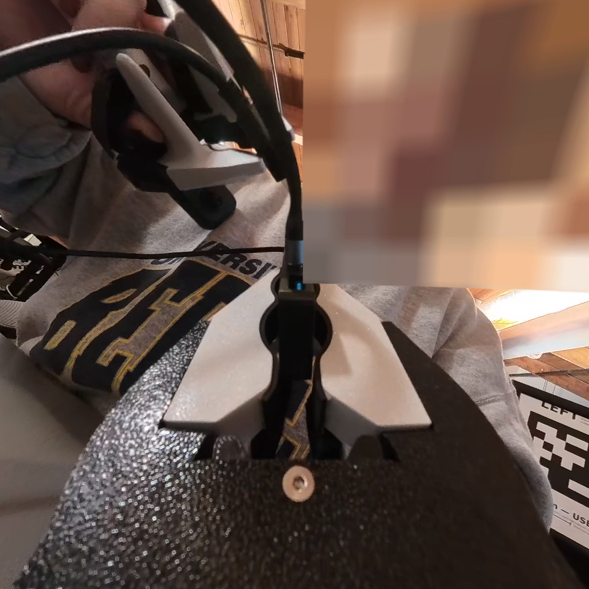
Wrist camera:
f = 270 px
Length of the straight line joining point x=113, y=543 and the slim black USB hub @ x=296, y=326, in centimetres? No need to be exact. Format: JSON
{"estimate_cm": 6}
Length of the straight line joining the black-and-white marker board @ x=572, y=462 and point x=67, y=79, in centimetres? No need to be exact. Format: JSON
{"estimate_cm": 103}
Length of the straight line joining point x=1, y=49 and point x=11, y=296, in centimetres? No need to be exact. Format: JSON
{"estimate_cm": 325}
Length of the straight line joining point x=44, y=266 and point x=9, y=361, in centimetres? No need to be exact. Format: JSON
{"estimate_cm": 310}
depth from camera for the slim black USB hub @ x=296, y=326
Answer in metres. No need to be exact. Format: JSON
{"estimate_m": 0.09}
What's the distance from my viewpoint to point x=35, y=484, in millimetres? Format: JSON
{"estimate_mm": 129}
